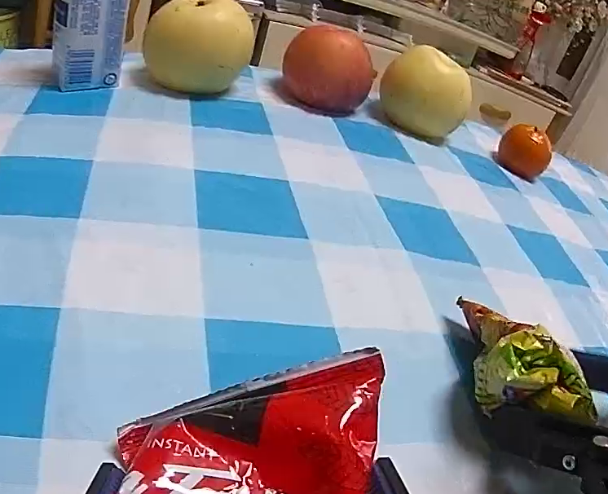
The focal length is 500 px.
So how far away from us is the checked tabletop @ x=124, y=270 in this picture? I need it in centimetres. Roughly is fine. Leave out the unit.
20
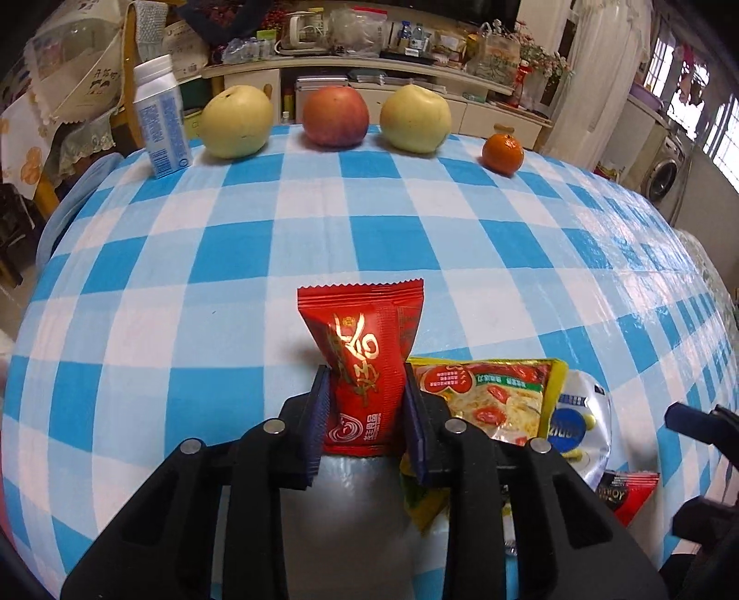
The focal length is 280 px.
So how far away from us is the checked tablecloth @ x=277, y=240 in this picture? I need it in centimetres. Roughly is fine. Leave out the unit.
18
